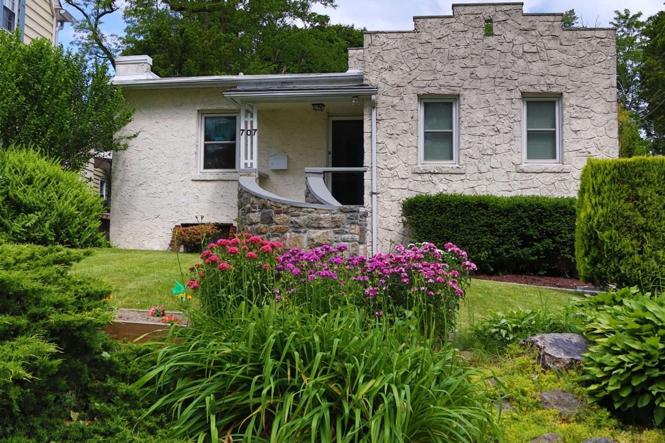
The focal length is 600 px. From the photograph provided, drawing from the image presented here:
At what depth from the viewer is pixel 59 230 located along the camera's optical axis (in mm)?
8939

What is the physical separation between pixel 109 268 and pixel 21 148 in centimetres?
345

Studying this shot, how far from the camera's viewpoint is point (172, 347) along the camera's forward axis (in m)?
3.48

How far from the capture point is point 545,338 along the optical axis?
4.54m

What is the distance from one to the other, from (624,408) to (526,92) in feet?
27.8

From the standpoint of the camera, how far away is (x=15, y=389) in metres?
2.65

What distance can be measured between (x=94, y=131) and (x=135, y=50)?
10417 mm

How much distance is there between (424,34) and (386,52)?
0.80m

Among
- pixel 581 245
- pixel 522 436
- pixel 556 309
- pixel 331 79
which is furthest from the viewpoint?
pixel 331 79

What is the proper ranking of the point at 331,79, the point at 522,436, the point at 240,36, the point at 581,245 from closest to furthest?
the point at 522,436 → the point at 581,245 → the point at 331,79 → the point at 240,36

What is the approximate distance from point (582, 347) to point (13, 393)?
11.9 ft

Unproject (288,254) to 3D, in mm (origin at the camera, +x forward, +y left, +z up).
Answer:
(4513, 326, -243)

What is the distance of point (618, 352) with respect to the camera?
12.7ft

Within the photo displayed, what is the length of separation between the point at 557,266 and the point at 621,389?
273 inches

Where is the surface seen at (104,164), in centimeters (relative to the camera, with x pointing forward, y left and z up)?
(1882, 707, 177)

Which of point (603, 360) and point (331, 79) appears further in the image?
point (331, 79)

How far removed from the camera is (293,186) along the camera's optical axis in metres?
12.4

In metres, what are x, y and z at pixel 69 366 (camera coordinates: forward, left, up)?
(3.10, 1.32, -0.73)

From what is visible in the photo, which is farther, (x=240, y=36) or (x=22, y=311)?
(x=240, y=36)

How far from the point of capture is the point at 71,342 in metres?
3.16

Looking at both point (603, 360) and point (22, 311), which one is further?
point (603, 360)

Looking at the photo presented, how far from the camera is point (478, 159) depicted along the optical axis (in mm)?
11183

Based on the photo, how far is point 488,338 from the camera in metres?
4.91
